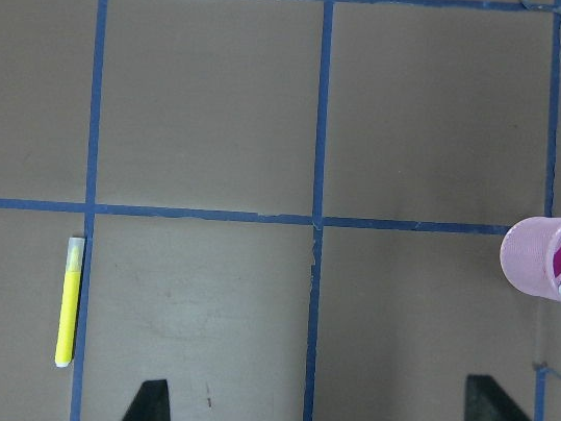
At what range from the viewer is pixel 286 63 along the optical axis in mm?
511

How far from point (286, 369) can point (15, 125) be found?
1.252ft

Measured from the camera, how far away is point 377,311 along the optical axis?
0.502 m

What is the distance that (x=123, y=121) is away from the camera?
50.7cm

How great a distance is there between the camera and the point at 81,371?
496 mm

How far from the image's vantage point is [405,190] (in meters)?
0.507

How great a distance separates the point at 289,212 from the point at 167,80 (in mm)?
189

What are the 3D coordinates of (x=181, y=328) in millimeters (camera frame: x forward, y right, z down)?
(499, -103, 123)

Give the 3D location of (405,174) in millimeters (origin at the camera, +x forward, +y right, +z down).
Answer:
(508, 131, -38)

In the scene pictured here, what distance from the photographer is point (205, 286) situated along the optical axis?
0.501 m

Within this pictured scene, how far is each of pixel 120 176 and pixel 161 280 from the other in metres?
0.117

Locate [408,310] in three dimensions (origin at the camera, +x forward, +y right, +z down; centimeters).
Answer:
(50.3, 13.3, 10.3)

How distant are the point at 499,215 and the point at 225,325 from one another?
0.308 m

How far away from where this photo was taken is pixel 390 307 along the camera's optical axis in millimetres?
503

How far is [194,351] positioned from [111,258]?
129 mm

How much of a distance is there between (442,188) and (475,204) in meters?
0.038

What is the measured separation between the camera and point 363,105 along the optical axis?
0.510 meters

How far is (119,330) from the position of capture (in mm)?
498
